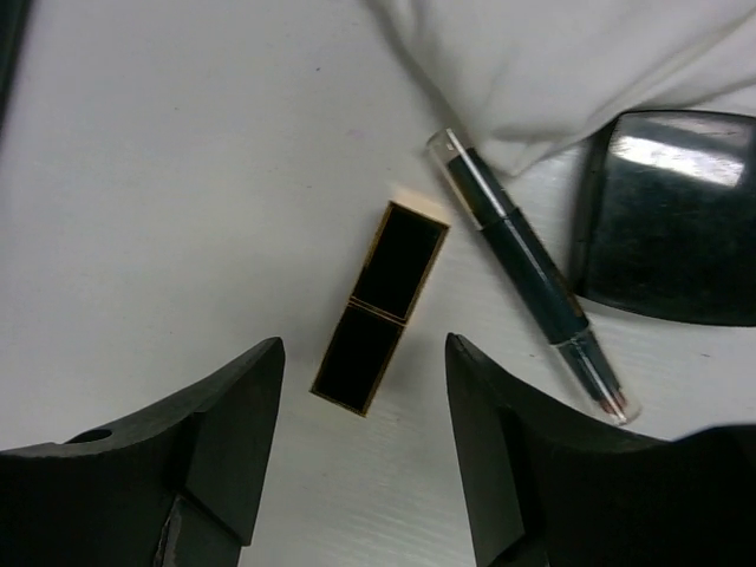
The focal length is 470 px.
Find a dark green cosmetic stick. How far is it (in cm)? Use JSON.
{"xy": [532, 278], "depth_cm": 16.2}
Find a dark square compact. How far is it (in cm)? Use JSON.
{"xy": [667, 217], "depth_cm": 14.7}
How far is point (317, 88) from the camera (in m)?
0.174
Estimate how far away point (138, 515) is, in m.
0.062
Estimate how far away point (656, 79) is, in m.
0.148
